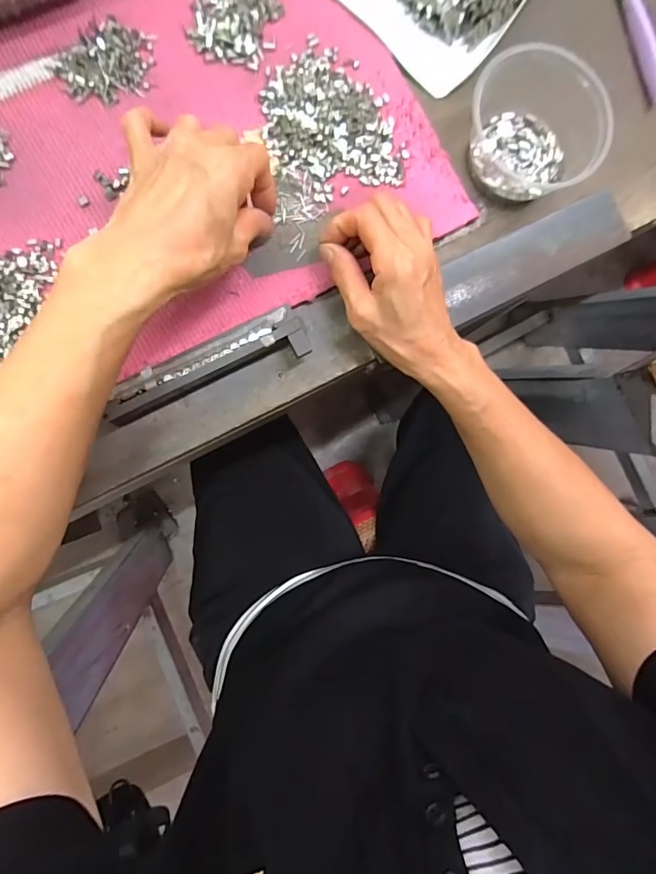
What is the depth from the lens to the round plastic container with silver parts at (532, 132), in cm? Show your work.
Edge pixels: (532, 42), (532, 201)
Physical span across the view ≈ 12.3 cm
Apparent span = 201 - 42 = 159 px
Focal length ≈ 440 px
Depth = focal length · physical span / apparent span = 440 · 12.3 / 159 = 34.0 cm
